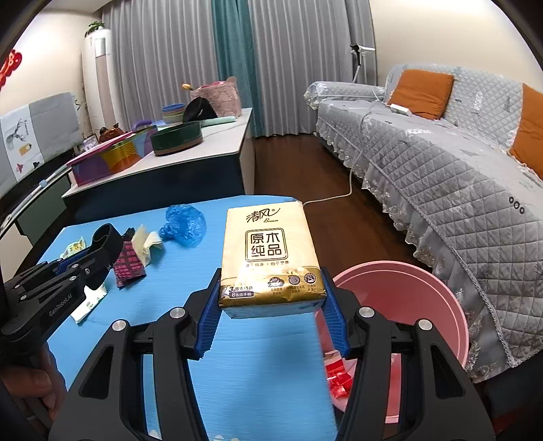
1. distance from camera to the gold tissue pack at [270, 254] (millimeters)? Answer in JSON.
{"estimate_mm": 112}
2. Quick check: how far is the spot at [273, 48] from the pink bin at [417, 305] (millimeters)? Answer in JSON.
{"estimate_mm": 2306}
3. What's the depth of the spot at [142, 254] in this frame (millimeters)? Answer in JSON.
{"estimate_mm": 287}
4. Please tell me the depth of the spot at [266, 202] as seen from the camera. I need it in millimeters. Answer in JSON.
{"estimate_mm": 410}
